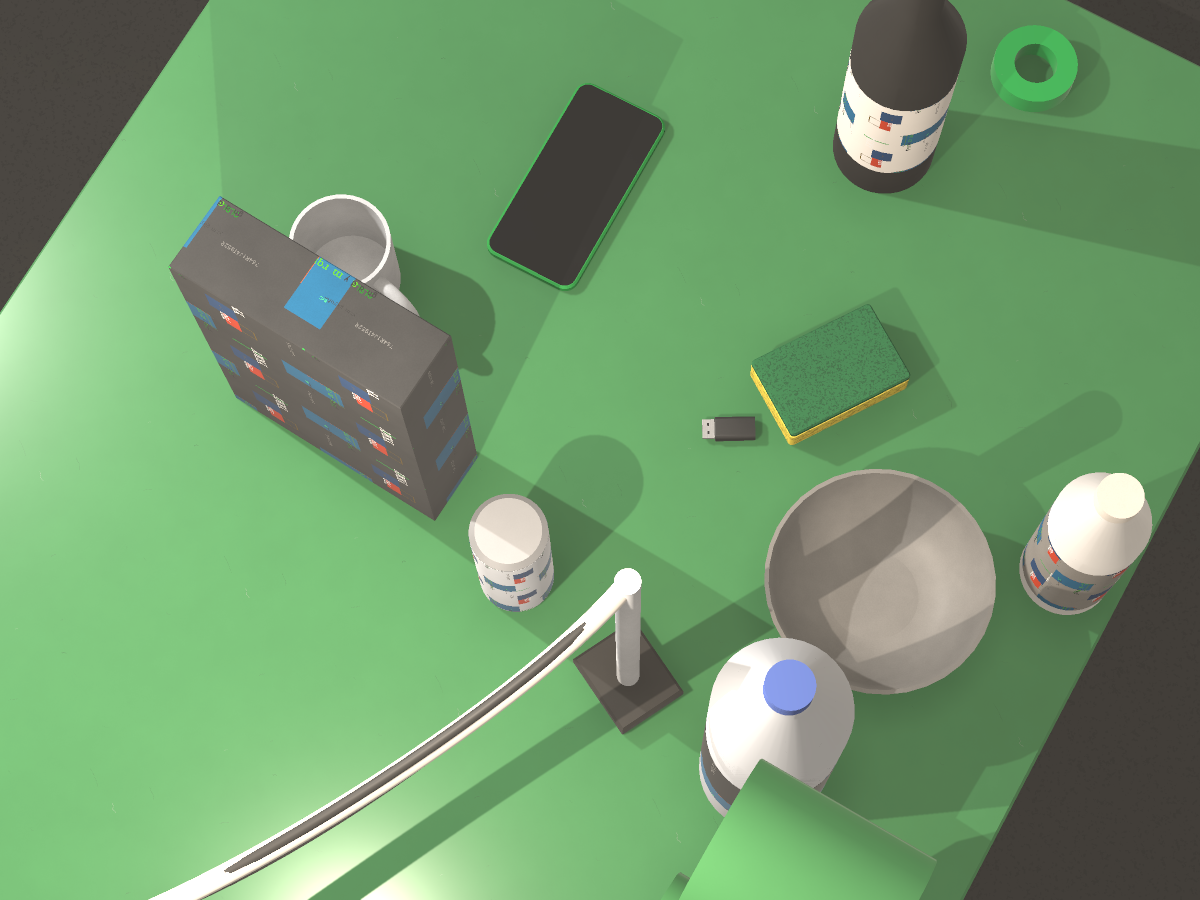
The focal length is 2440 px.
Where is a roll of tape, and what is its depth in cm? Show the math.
Pixel: (1041, 47)
Opposite edges: (1016, 108), (1050, 28)
Size in pixels = sqrt((1050 - 1016)**2 + (108 - 28)**2) = 87 px
Real size ~ 6.8 cm
Distance = focal length * real size / size in pixels = 2440 * 6.8 / 87 = 190.7 cm
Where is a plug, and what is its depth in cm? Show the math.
Pixel: (729, 428)
Opposite edges: (702, 428), (754, 428)
Size in pixels = 754 - 702 = 52 px
Real size ~ 3.8 cm
Distance = focal length * real size / size in pixels = 2440 * 3.8 / 52 = 178.3 cm
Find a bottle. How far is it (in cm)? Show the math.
Pixel: (1086, 542)
Opposite edges: (1049, 510), (1123, 572)
Size in pixels = sqrt((1123 - 1049)**2 + (572 - 510)**2) = 97 px
Real size ~ 6.4 cm
Distance = focal length * real size / size in pixels = 2440 * 6.4 / 97 = 161.0 cm
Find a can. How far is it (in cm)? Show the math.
Pixel: (512, 552)
Opposite edges: (474, 559), (550, 546)
Size in pixels = sqrt((550 - 474)**2 + (559 - 546)**2) = 77 px
Real size ~ 5.1 cm
Distance = focal length * real size / size in pixels = 2440 * 5.1 / 77 = 161.6 cm
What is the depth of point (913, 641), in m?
1.721
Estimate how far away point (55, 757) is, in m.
1.711
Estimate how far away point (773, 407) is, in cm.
175.6
